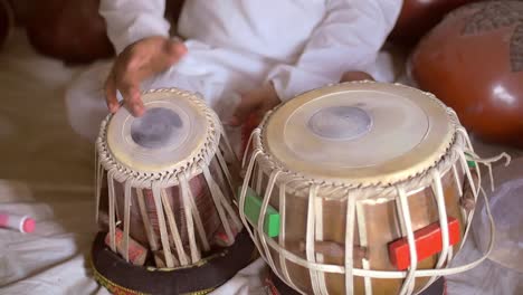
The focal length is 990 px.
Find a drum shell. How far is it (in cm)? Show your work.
Pixel: (174, 205)
Endpoints: (100, 220), (230, 199)
Apparent size = sqrt((230 - 100)**2 + (220 - 199)**2) = 132 px
Actual size ~ 17.0 cm
Depth = focal length * actual size / apparent size = 990 * 17.0 / 132 = 127.5 cm
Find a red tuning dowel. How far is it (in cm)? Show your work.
Pixel: (422, 244)
Endpoints: (390, 259), (458, 226)
Apparent size = sqrt((458 - 390)**2 + (259 - 226)**2) = 76 px
Actual size ~ 8.4 cm
Depth = focal length * actual size / apparent size = 990 * 8.4 / 76 = 109.4 cm
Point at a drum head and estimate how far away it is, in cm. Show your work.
Pixel: (359, 133)
Endpoints: (263, 138), (453, 129)
Apparent size = sqrt((453 - 263)**2 + (138 - 129)**2) = 190 px
Actual size ~ 21.6 cm
Depth = focal length * actual size / apparent size = 990 * 21.6 / 190 = 112.5 cm
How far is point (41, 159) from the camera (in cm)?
164.0
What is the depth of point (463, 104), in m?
1.46
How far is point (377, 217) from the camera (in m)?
1.09
